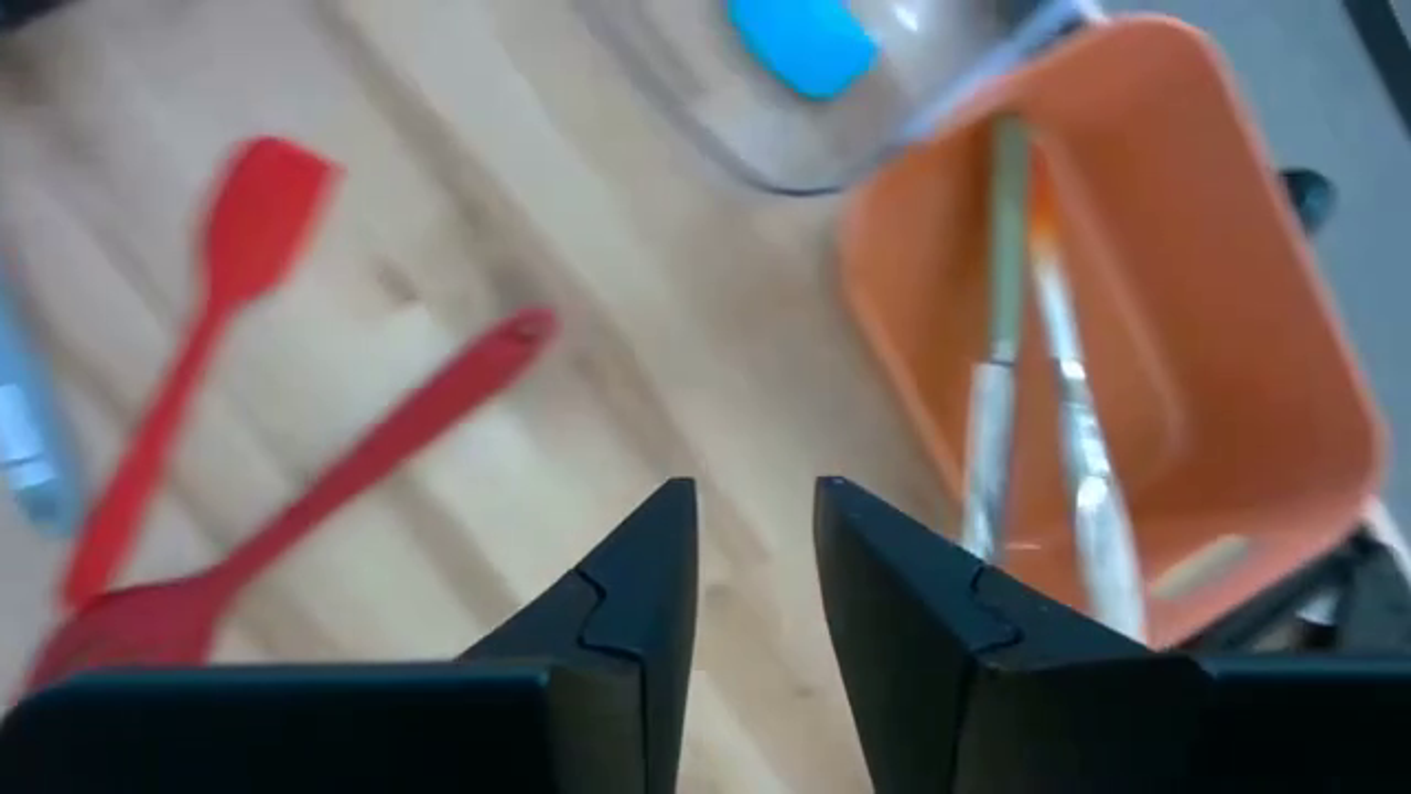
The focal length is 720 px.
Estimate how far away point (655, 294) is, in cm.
30.6
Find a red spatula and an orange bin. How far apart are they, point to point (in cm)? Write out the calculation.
Red spatula: at (272, 195), depth ~ 28.3 cm
Orange bin: at (1242, 426), depth ~ 29.9 cm
Gap across the image ~ 40.9 cm
Depth gap = 29.9 - 28.3 = 1.6 cm
Straight-line distance = sqrt(gap across the image**2 + depth gap**2) = sqrt(40.9**2 + 1.6**2) = 40.9 cm
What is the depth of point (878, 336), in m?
0.267
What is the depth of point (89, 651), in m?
0.290
